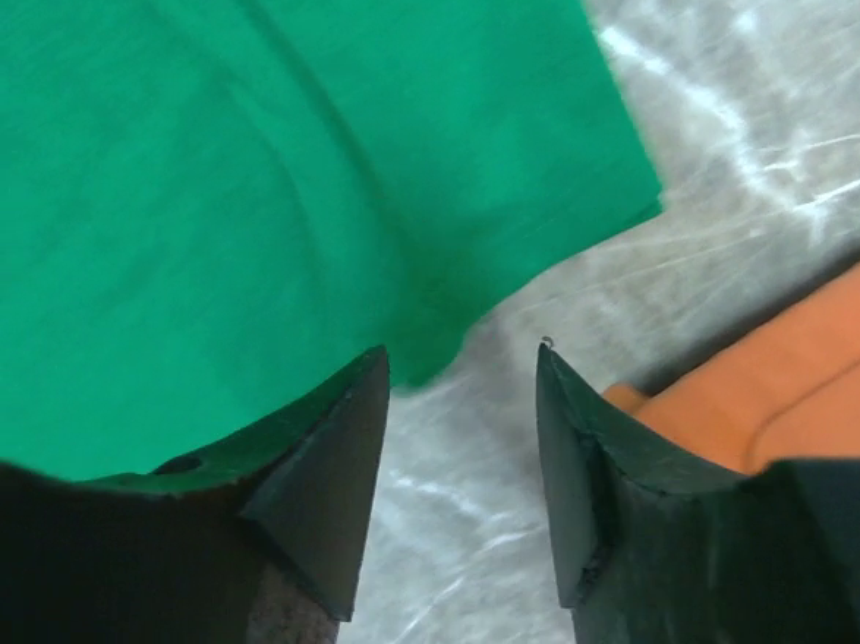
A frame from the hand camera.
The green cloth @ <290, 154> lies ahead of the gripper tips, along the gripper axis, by 5 centimeters.
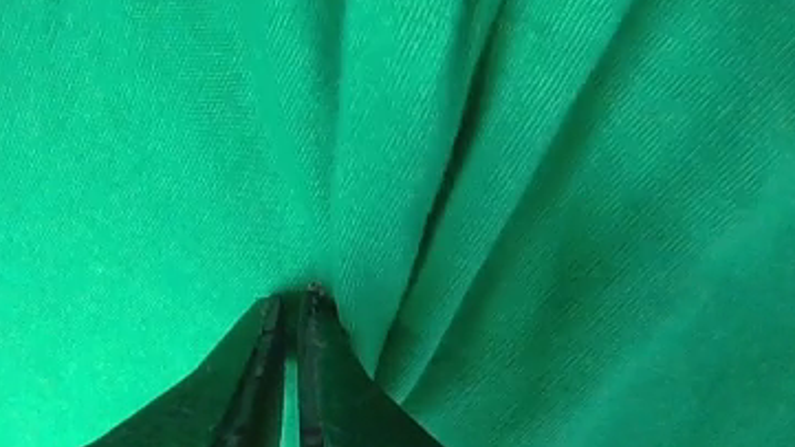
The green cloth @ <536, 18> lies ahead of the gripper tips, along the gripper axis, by 1 centimeter.
